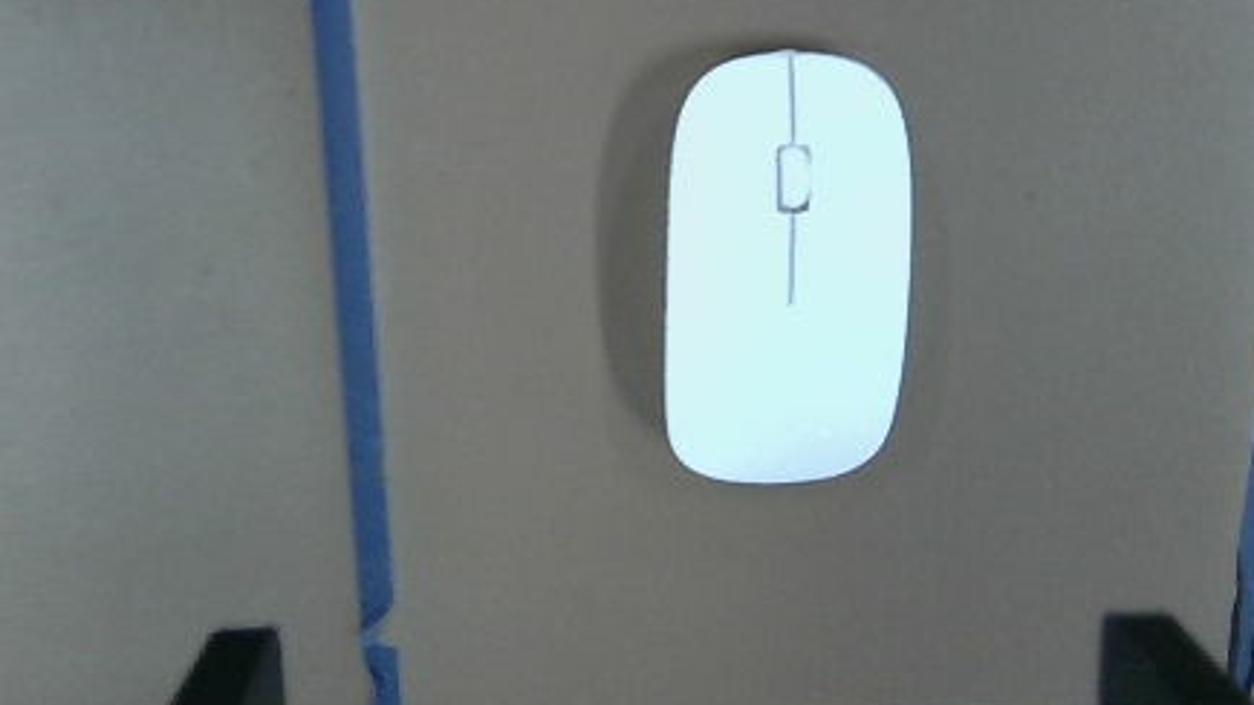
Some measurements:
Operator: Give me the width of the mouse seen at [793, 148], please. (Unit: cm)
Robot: 5.9
